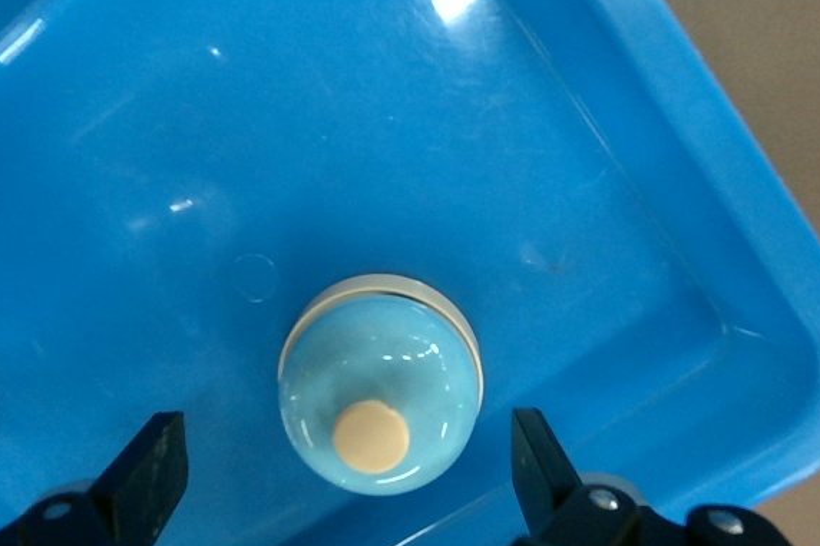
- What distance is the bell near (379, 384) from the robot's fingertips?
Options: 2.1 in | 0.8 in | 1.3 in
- 1.3 in
